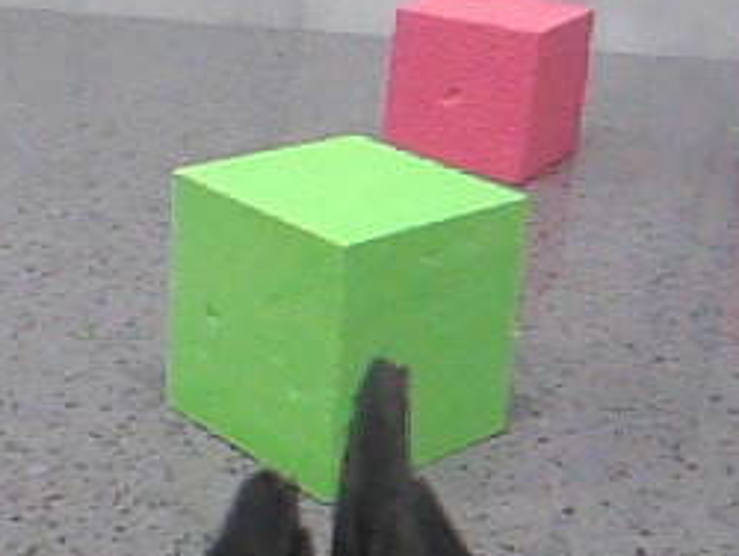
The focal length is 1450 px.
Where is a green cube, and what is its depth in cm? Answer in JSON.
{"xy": [332, 255], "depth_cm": 30.3}
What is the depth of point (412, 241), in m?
0.314
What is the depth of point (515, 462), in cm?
34.4
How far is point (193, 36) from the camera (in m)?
0.748
